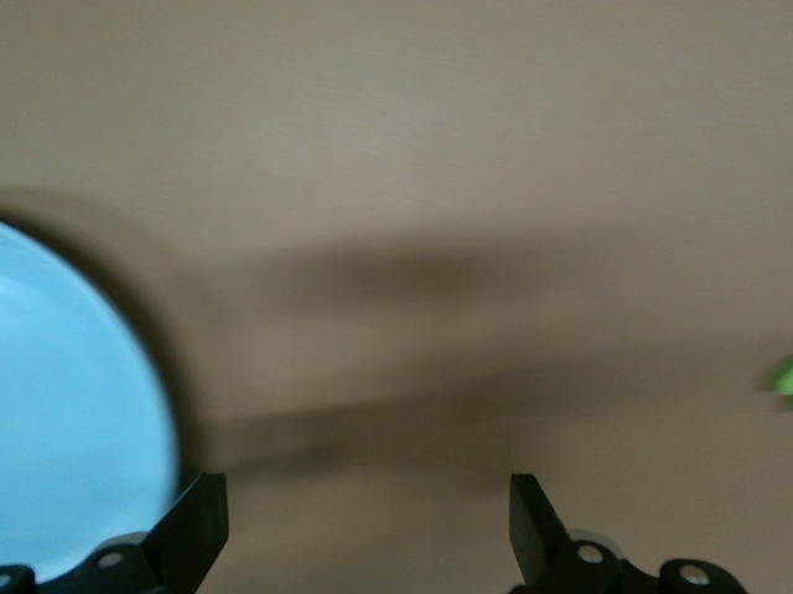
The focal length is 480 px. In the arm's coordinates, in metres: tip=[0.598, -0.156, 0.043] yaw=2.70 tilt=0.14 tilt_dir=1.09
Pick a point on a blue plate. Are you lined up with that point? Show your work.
Blue plate: at (89, 457)
Where the gripper would land: (377, 418)
Gap right in the picture ≈ -0.126 m
Gap up in the picture ≈ -0.013 m
Picture right, in the arm's axes = (cos(yaw), sin(yaw)) = (cos(2.70), sin(2.70)) = (-0.904, 0.427)
Picture up, in the arm's axes = (-sin(yaw), cos(yaw)) = (-0.427, -0.904)
Move = gap right · picture right + gap up · picture up = -0.126 · (-0.904, 0.427) + (-0.013) · (-0.427, -0.904) = (0.119, -0.042) m
New position = tip + move = (0.598, -0.156) + (0.119, -0.042) = (0.717, -0.198) m
Length of the move = √(0.119² + (-0.042)²) = 0.126 m
Lined up (within 0.02 m)? 0.126 ≥ 0.02, so no
